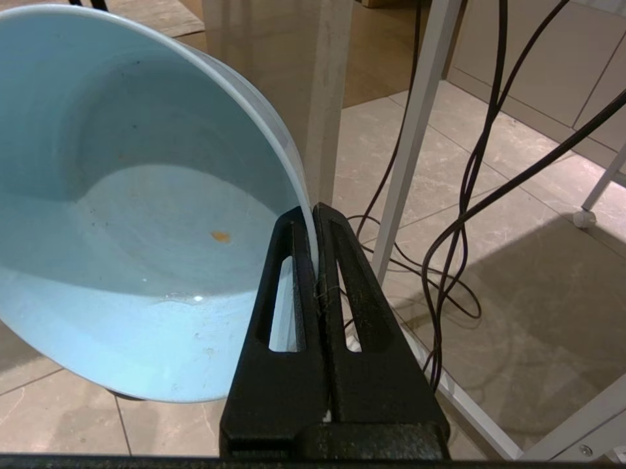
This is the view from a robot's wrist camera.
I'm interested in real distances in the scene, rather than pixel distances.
dist pixel 551,424 to pixel 454,145?
895 mm.
Find the distance between pixel 551,424 and the camera.
814 mm.
Give the 3D distance separating pixel 207,284 and pixel 353,71.
1799 mm.
